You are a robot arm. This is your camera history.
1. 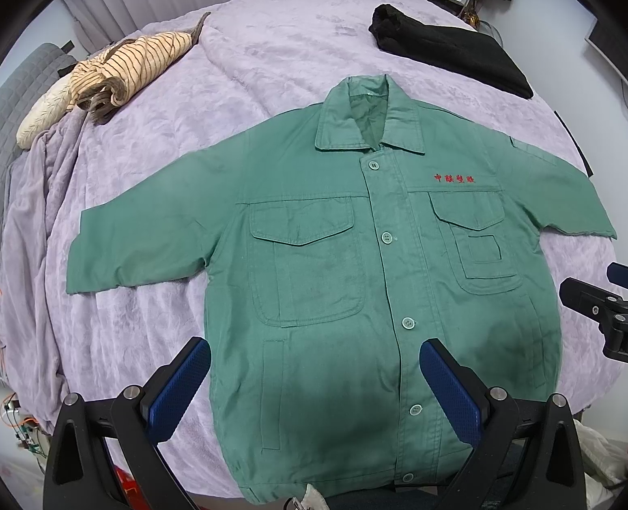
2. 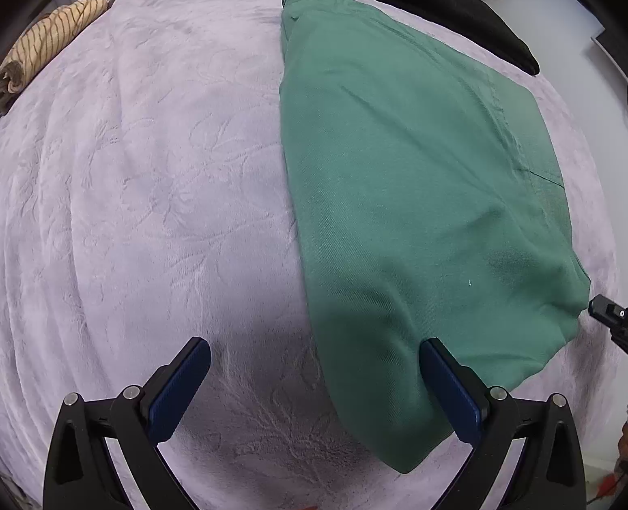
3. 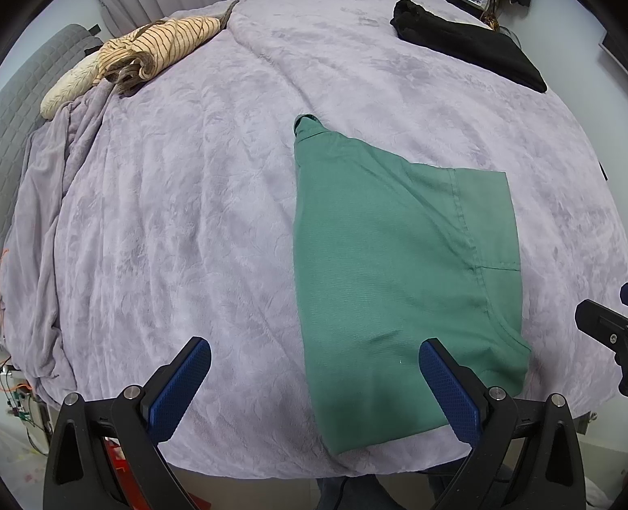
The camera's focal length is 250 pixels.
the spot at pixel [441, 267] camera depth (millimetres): 226
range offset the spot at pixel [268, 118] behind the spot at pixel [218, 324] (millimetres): 84
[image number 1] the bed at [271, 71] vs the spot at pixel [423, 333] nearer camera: spot at pixel [423, 333]
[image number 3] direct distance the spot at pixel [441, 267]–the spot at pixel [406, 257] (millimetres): 40
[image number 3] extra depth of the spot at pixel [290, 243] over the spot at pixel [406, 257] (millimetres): 54
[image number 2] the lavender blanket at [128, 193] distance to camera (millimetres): 124
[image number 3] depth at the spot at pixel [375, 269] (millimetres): 227
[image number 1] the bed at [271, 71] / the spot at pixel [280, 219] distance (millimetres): 356
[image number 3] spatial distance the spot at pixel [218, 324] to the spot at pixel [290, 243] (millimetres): 127
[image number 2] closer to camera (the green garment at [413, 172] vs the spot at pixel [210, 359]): spot at pixel [210, 359]
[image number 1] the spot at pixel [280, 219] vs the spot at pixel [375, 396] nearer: spot at pixel [375, 396]
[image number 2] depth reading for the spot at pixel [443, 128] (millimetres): 144
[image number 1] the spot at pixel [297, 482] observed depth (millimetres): 204
